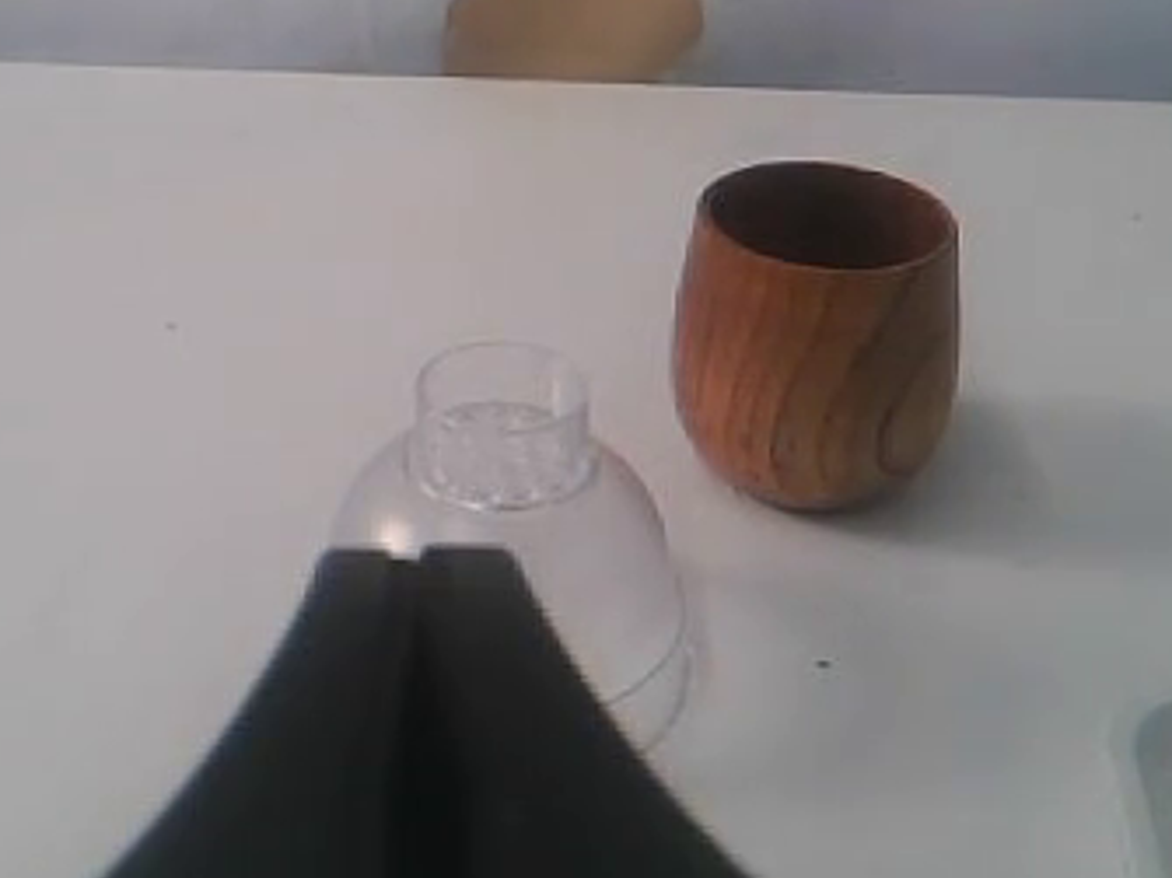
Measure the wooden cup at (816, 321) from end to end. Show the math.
Real span ≈ 9.7 cm
Edge pixels: (816, 162), (816, 508)
Apparent span = 508 - 162 = 346 px
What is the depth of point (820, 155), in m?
0.695
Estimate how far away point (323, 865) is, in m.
0.077
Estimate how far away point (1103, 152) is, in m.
0.696
